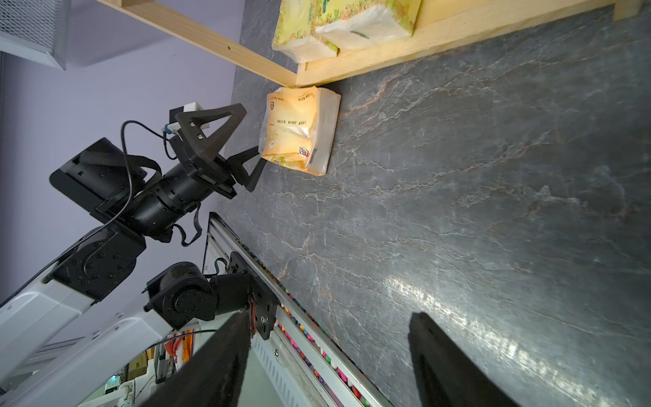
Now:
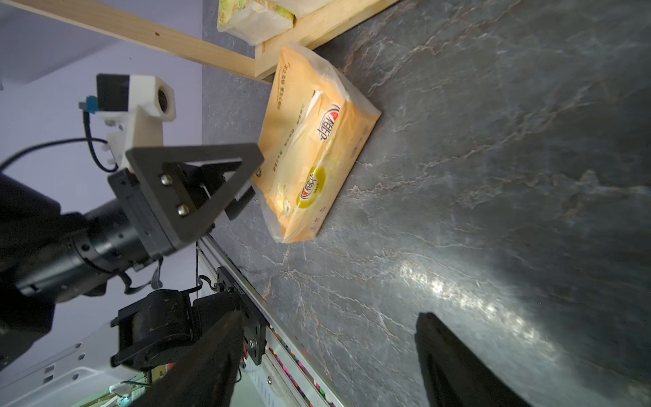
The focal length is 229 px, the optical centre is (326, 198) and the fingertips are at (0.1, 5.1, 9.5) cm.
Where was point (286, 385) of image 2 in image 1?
[293, 356]
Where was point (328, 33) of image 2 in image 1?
[365, 68]
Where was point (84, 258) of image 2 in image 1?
[161, 201]
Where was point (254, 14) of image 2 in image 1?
[309, 43]
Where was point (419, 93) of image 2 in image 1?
[436, 121]
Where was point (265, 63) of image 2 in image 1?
[307, 80]
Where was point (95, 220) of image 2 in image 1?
[166, 178]
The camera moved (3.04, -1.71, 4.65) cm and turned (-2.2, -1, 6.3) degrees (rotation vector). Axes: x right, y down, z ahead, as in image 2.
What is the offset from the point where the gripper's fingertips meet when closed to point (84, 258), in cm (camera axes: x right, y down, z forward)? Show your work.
Same point in image 1: (161, 201)
Lens distortion: small
With the camera's turn undone = (161, 201) rotated by (2.2, 1, -6.3) degrees = (168, 210)
Shift in x = 168 - 84 = 84 px
Pixels from centre = 168 - 326 = -158 px
Depth = (focal length * move right - pixels from centre * move ahead) / shift = (229 * 3.04 - (-158) * 4.65) / 84 = (696.16 - (-734.7)) / 84 = 1430.86 / 84 = 17.0 cm
Right of the camera ~ -18.1 cm
Down from the camera ~ 4.2 cm
Offset = (right, down, depth) - fingertips = (-18.1, 4.2, 17.0) - (0.1, 5.1, 9.5) = (-18.2, -0.9, 7.5) cm
Would closing now pinch that exact spot? no
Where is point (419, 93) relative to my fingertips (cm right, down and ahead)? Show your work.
Same point in image 1: (436, 121)
Lens distortion: small
With the camera's turn undone = (436, 121) rotated by (2.2, 1, -6.3) degrees = (433, 98)
Shift in x = 433 - 419 = 14 px
Pixels from centre = 433 - 326 = 107 px
Depth = (focal length * move right - pixels from centre * move ahead) / shift = (229 * 3.04 - 107 * 4.65) / 14 = (696.16 - 497.55) / 14 = 198.61 / 14 = 14.2 cm
Right of the camera ~ 5.7 cm
Down from the camera ~ -6.1 cm
Offset = (right, down, depth) - fingertips = (5.7, -6.1, 14.2) - (0.1, 5.1, 9.5) = (5.6, -11.2, 4.7) cm
Would closing now pinch that exact spot? no
